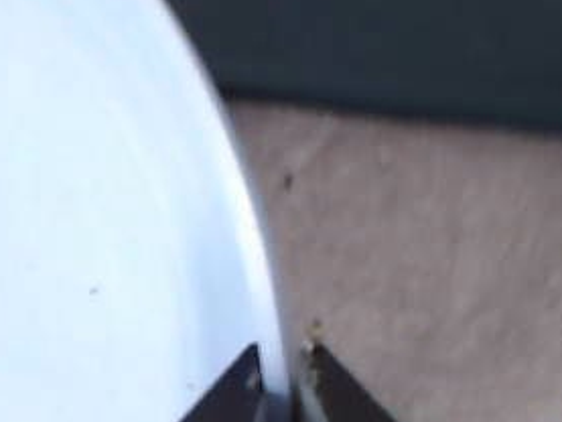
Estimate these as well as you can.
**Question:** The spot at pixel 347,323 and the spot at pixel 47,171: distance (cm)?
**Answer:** about 15.0 centimeters

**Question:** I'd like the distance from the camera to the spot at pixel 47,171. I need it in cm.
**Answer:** about 15.7 centimeters

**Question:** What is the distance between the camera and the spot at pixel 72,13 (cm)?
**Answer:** about 14.7 centimeters

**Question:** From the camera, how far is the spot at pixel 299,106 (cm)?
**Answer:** about 30.8 centimeters

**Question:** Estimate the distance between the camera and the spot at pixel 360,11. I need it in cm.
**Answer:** about 30.7 centimeters

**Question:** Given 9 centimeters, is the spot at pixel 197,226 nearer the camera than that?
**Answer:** no

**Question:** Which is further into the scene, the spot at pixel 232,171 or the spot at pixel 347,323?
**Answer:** the spot at pixel 347,323

